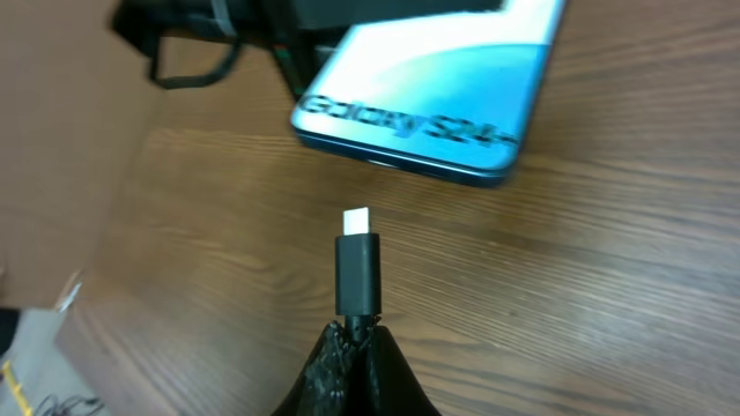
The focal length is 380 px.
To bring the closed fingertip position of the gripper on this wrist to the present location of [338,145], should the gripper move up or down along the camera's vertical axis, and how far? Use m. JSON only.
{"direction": "up", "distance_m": 0.054}

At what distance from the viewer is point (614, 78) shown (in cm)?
30.4

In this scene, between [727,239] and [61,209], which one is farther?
[61,209]

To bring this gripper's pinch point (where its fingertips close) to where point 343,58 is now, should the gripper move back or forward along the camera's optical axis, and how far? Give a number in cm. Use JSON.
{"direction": "forward", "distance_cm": 4.5}

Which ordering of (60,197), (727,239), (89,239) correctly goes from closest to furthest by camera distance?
1. (727,239)
2. (60,197)
3. (89,239)

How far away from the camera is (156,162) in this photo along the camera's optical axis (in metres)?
0.69

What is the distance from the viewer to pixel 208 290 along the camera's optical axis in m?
0.49

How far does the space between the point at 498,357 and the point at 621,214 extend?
0.455 ft

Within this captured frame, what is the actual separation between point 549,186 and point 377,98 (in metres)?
0.23

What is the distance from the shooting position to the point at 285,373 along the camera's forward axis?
382 mm

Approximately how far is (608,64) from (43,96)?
0.84 metres

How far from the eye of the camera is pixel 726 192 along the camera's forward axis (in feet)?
0.80

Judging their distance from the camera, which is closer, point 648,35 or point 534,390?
point 534,390

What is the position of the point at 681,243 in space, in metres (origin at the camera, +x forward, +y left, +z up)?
(0.247, -0.210, -0.025)

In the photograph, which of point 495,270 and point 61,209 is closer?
point 495,270

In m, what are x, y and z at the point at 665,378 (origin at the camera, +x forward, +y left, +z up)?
(0.231, -0.185, -0.107)

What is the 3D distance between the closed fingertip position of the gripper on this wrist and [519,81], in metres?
0.09

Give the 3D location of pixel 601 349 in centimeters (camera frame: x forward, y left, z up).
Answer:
(25.2, -15.9, -9.7)

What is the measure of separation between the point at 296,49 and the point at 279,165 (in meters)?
0.34

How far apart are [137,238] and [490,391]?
0.61m

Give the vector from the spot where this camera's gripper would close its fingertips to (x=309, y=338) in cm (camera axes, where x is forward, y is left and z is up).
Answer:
(28.4, 5.8, -9.9)

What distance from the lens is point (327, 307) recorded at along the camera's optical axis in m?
0.38

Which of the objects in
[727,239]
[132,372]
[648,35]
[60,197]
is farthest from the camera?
[60,197]

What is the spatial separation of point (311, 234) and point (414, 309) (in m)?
0.15

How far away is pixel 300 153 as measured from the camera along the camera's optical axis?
1.577ft

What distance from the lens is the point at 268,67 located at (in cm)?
59.5

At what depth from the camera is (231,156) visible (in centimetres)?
56.4
